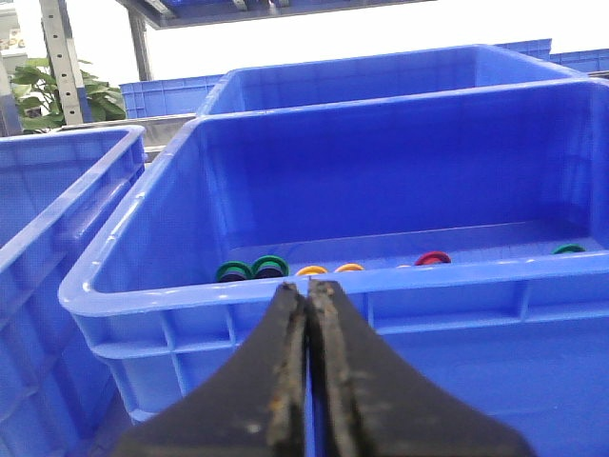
distance from camera to the surface at (396, 254)? Answer: 50.5 centimeters.
Say the depth of the surface at (305, 208). Answer: Roughly 52.5 centimeters.
Is the surface at (560, 374) nearer the camera than the surface at (284, 83), or is it the reverse? Answer: The surface at (560, 374) is closer to the camera.
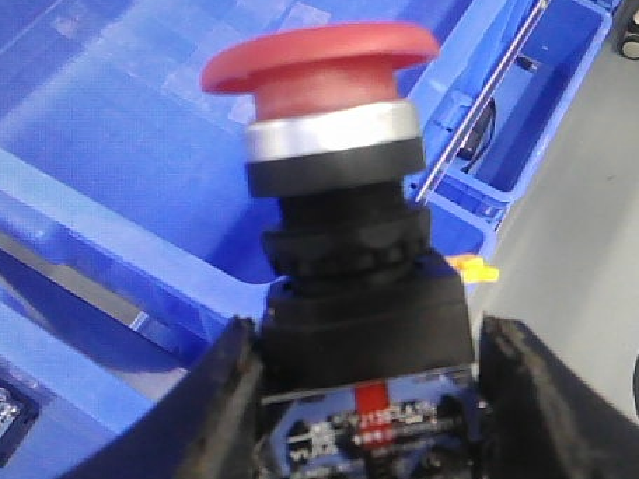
distance from camera to the surface at (373, 230)? Answer: 10.6 centimeters.
Say the depth of the surface at (108, 258). Answer: Roughly 30.6 centimeters.
Is the surface at (272, 294) nearer the camera than the surface at (110, 79), or is it the reverse? Answer: The surface at (272, 294) is closer to the camera.
